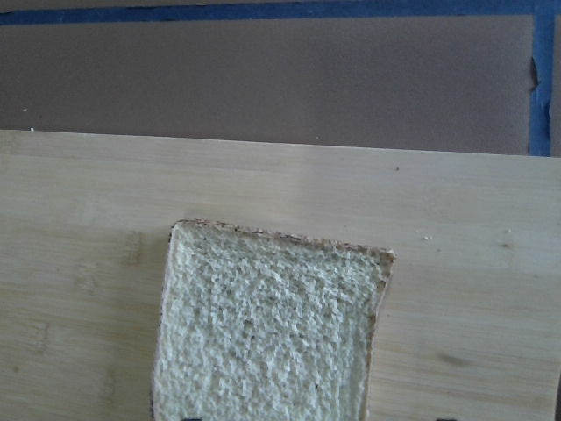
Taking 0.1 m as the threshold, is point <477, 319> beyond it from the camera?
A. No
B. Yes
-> B
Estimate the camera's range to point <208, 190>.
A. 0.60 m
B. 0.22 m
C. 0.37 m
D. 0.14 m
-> B
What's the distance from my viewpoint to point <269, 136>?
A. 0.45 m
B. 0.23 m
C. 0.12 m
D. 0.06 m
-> B
